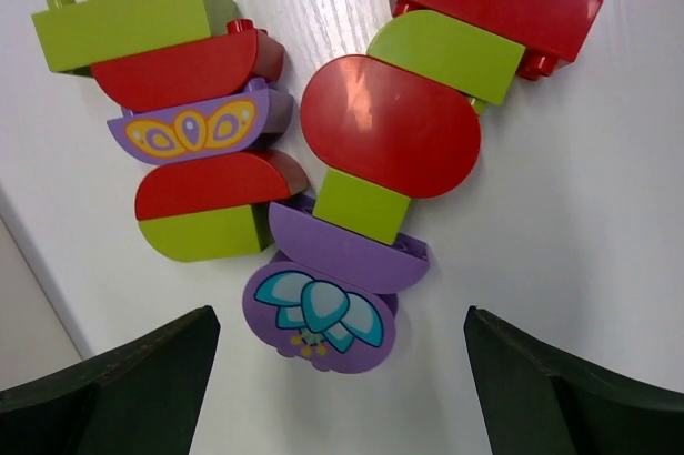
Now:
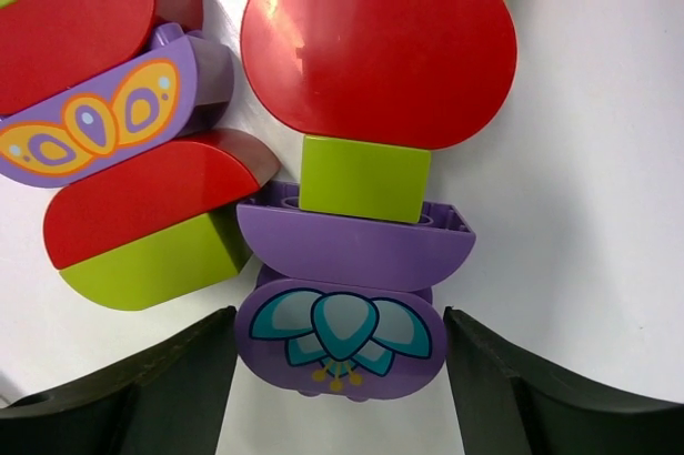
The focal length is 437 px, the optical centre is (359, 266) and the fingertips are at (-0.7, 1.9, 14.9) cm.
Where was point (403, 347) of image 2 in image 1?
[362, 334]
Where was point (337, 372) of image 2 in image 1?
[309, 341]
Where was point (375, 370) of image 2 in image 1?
[338, 347]
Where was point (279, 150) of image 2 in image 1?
[310, 173]
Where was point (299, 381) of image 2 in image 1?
[280, 341]
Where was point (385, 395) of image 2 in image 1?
[342, 369]
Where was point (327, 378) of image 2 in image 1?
[300, 344]
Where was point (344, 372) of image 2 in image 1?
[315, 342]
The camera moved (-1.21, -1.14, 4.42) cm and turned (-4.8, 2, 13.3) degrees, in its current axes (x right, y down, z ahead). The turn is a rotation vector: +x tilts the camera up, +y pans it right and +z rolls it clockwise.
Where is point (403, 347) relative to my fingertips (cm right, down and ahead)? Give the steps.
Same point in image 1: (362, 334)
Lens distortion: small
With the camera's turn undone = (362, 334) rotated by (4.8, -2, -13.3) degrees = (358, 296)
Parallax in y = 296 - 347 = -51 px
Pixels from centre = 296 - 266 = 30 px
Depth = (focal length * move down - pixels from centre * move ahead) / parallax = (437 * (-1.14) - 30 * 4.42) / (-51) = (-498.18 - 132.6) / (-51) = -630.78 / (-51) = 12.4 cm
Right of the camera = (x - centre x) * depth / focal length = (403 - 359) * 12.4 / 437 = 1.2 cm
Down from the camera = (y - centre y) * depth / focal length = (347 - 266) * 12.4 / 437 = 2.3 cm
From the fingertips = (right, down, depth) - fingertips = (1.2, 2.3, 12.4) - (-0.7, 1.9, 14.9) = (1.9, 0.4, -2.5) cm
If I closed now, would that point be between the fingertips? maybe
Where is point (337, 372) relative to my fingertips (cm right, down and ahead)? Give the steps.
Same point in image 1: (309, 341)
Lens distortion: small
With the camera's turn undone = (309, 341) rotated by (4.8, -2, -13.3) degrees = (309, 315)
Parallax in y = 315 - 372 = -57 px
Pixels from centre = 315 - 266 = 49 px
Depth = (focal length * move down - pixels from centre * move ahead) / parallax = (437 * (-1.14) - 49 * 4.42) / (-57) = (-498.18 - 216.58) / (-57) = -714.76 / (-57) = 12.5 cm
Right of the camera = (x - centre x) * depth / focal length = (337 - 359) * 12.5 / 437 = -0.6 cm
Down from the camera = (y - centre y) * depth / focal length = (372 - 266) * 12.5 / 437 = 3.0 cm
From the fingertips = (right, down, depth) - fingertips = (-0.6, 3.0, 12.5) - (-0.7, 1.9, 14.9) = (0.1, 1.1, -2.4) cm
If I closed now, would that point be between the fingertips? maybe
